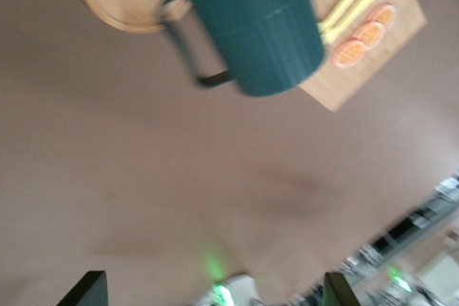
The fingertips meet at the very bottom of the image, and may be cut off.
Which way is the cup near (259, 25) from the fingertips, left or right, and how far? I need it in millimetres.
right: 22
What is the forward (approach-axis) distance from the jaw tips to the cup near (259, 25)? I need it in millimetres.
51
